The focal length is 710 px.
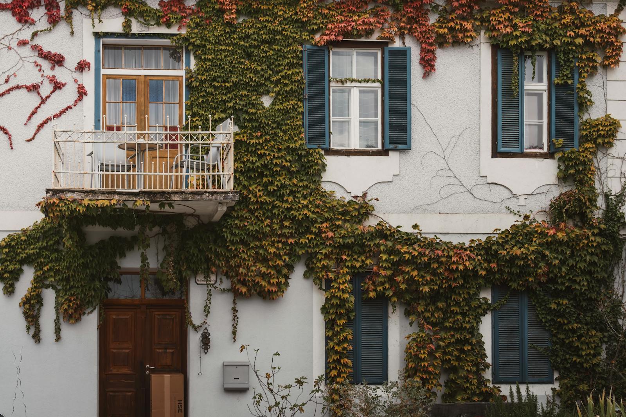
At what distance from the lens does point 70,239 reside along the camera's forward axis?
9.51m

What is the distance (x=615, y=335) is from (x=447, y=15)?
5.35 meters

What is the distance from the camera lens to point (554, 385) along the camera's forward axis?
10.5 meters

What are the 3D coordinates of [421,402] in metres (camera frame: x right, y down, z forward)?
(1.49, 2.68, 9.76)

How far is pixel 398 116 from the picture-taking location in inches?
414

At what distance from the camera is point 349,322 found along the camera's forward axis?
1034 centimetres

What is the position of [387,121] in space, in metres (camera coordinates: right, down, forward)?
(1.11, -1.29, 10.49)

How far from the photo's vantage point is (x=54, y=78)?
1005 cm

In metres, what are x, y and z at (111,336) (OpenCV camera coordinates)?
(-2.94, 1.87, 10.34)

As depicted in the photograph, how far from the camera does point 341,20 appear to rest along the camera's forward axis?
34.2 feet

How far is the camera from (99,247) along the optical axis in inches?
394

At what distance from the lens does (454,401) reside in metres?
10.2

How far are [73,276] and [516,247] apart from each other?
248 inches

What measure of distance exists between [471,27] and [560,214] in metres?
3.09

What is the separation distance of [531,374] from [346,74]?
5.28 meters

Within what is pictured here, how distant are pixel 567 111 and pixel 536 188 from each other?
1.27 metres

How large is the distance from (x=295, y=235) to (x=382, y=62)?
2913mm

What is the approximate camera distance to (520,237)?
10414 mm
